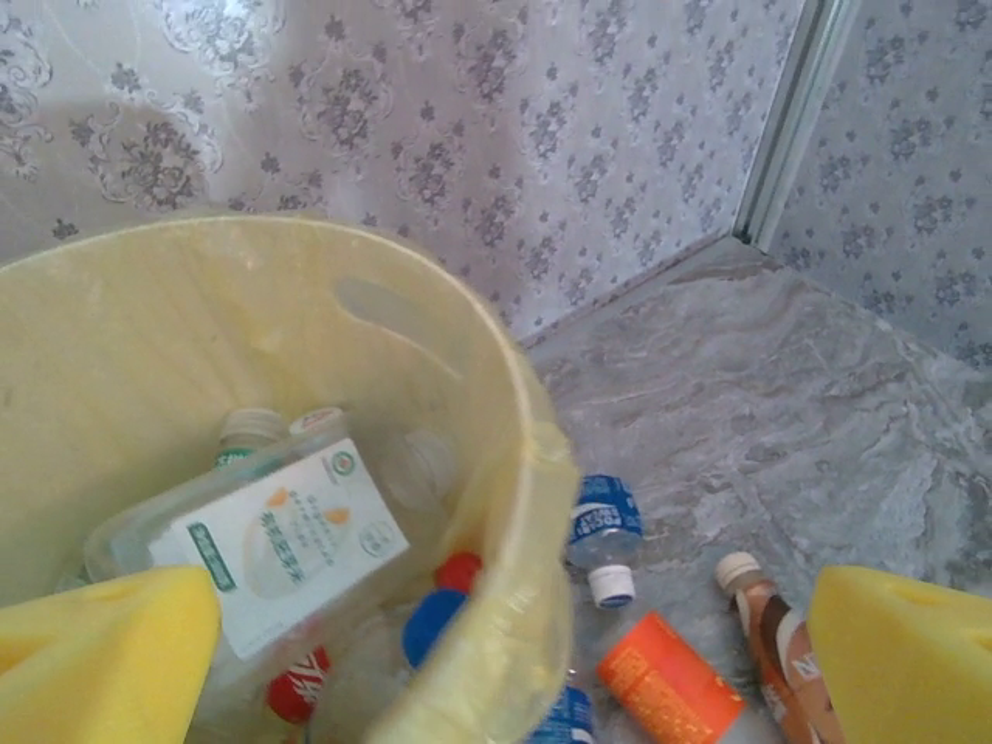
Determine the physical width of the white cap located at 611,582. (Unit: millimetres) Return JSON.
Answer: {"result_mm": 30}
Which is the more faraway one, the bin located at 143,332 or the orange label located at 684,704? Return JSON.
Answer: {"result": "orange label"}
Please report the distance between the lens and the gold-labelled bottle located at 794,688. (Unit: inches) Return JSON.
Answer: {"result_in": 14.7}
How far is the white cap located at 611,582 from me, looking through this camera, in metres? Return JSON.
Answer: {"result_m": 0.427}
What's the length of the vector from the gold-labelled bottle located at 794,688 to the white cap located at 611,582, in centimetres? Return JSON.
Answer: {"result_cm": 12.8}
